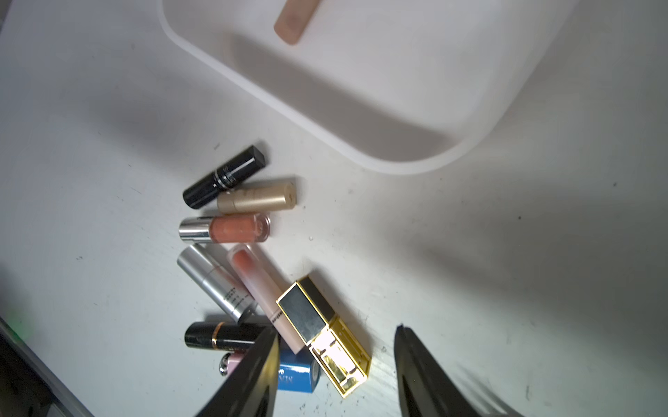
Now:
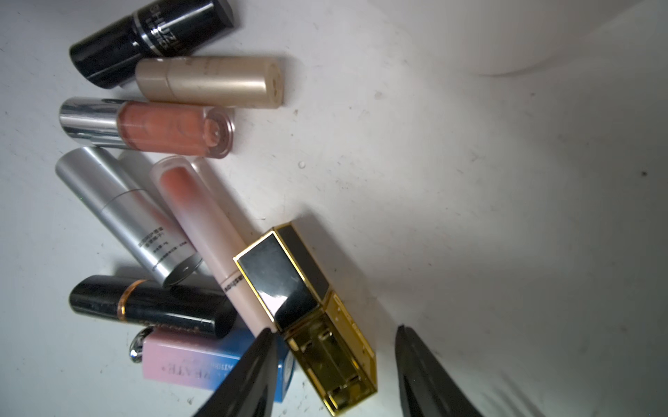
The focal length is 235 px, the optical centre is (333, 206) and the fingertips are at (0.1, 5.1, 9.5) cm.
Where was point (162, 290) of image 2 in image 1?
[236, 326]
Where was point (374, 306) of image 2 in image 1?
[366, 325]
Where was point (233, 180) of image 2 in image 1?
[272, 252]
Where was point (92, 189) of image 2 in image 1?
[196, 269]
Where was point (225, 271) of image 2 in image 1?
[272, 310]
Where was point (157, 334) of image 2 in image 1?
[234, 355]
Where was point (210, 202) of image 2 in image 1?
[260, 268]
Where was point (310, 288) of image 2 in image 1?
[321, 315]
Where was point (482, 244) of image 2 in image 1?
[428, 275]
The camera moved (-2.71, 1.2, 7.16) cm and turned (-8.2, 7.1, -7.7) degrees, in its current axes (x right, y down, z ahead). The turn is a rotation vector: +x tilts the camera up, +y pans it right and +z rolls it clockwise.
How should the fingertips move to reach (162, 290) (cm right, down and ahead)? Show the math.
In image 1: (236, 326)
Lens distortion: small
Corrected for the turn = (236, 326) rotated by (8.2, -7.1, 7.7) degrees = (193, 277)
Shift in x = 193 - 162 = 31 px
Pixels from centre = 193 - 333 = -140 px
Depth = (focal length * move right - pixels from centre * move ahead) / shift = (235 * (-2.71) - (-140) * 7.16) / 31 = (-636.85 - (-1002.4)) / 31 = 365.55 / 31 = 11.8 cm
Right of the camera: about -8.7 cm
Down from the camera: about 3.9 cm
From the fingertips = (right, down, depth) - fingertips = (-8.7, 3.9, 11.8) - (0.1, 5.1, 9.5) = (-8.8, -1.2, 2.3) cm
Between the fingers? no
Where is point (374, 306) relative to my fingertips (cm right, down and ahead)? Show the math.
In image 1: (366, 325)
Lens distortion: small
Corrected for the turn = (366, 325) rotated by (8.2, -7.1, 7.7) degrees = (323, 286)
Shift in x = 323 - 374 = -51 px
Pixels from centre = 323 - 333 = -10 px
Depth = (focal length * move right - pixels from centre * move ahead) / shift = (235 * (-2.71) - (-10) * 7.16) / (-51) = (-636.85 - (-71.6)) / (-51) = -565.25 / (-51) = 11.1 cm
Right of the camera: about 1.9 cm
Down from the camera: about 4.4 cm
From the fingertips = (right, down, depth) - fingertips = (1.9, 4.4, 11.1) - (0.1, 5.1, 9.5) = (1.8, -0.7, 1.6) cm
Between the fingers? no
